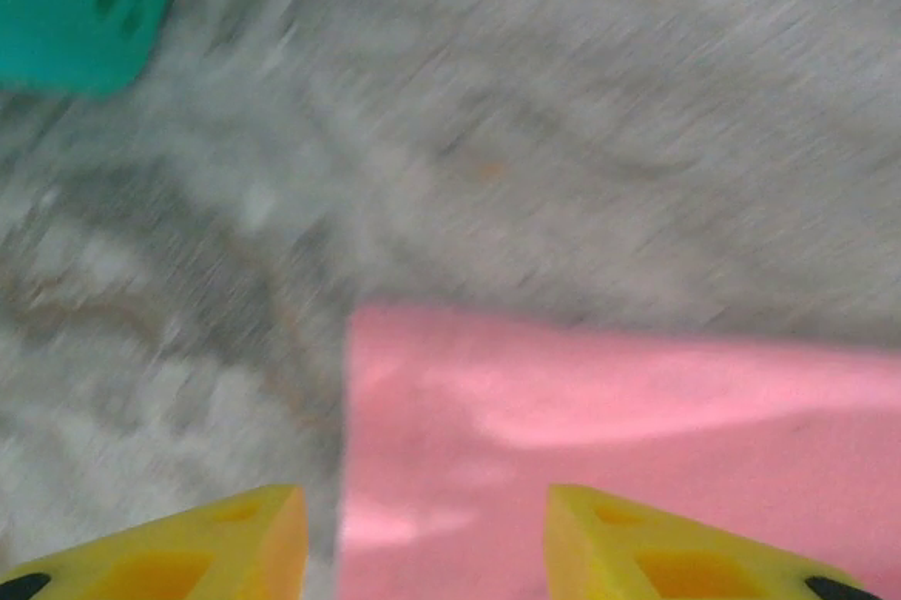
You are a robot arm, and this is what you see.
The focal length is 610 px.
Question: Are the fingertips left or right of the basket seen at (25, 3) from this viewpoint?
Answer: Right

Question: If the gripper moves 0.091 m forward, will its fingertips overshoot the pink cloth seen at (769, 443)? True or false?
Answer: True

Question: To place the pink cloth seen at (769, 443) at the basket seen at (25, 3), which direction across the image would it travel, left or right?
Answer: Left

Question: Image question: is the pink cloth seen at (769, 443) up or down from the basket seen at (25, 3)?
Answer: Down

